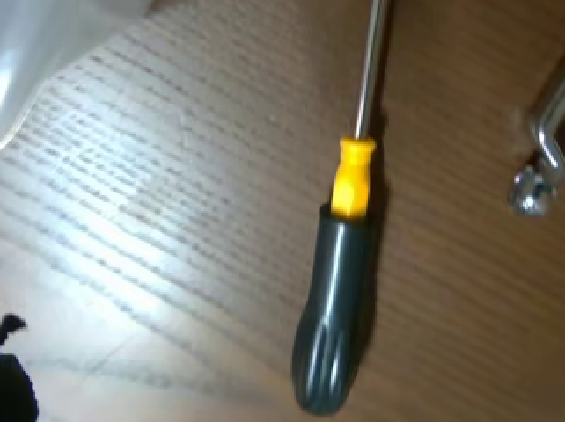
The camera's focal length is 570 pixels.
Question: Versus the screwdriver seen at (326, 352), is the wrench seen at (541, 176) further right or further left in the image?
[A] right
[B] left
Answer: A

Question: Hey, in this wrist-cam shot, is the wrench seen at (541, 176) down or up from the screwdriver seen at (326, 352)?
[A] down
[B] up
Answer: B

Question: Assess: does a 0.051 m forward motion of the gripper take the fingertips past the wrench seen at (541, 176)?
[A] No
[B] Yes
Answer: A

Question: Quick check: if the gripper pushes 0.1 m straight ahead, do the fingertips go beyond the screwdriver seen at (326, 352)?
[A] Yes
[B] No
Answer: A

